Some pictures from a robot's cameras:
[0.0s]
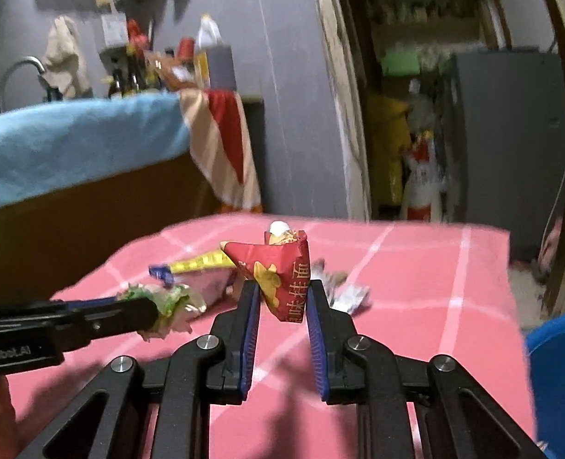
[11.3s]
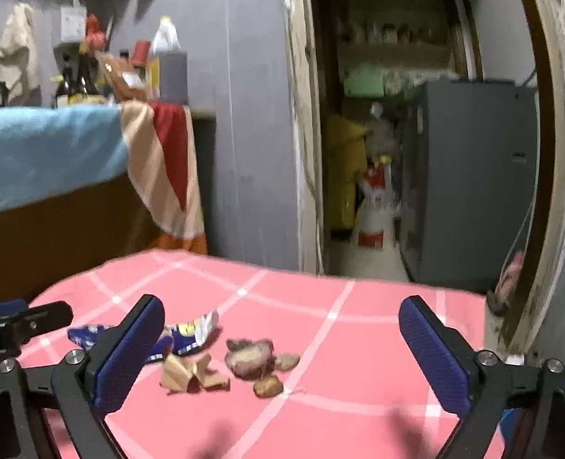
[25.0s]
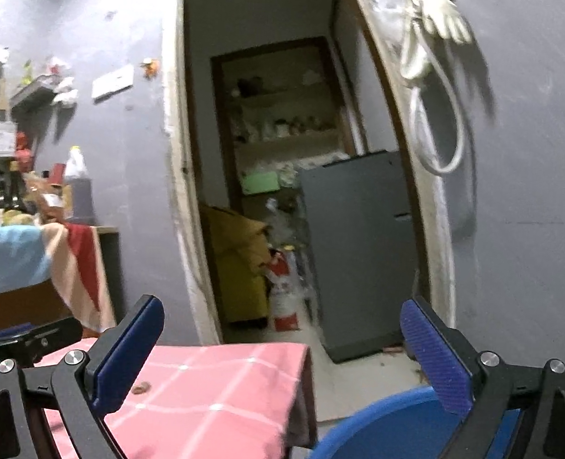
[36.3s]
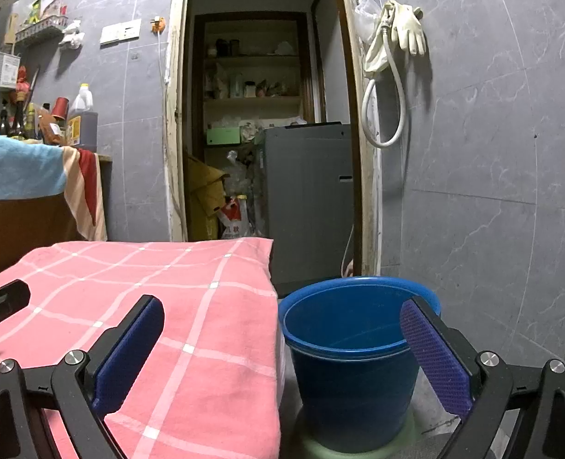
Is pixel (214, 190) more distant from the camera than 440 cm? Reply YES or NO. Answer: NO.
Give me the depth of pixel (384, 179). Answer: 99.9 cm.
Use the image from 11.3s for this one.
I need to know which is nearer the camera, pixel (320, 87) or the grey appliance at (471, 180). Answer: Pixel (320, 87).
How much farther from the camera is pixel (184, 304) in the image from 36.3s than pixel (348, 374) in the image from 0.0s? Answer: 21.4 cm.
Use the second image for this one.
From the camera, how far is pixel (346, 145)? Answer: 148.5 cm.
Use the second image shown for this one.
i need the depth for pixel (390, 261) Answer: 141.0 cm.
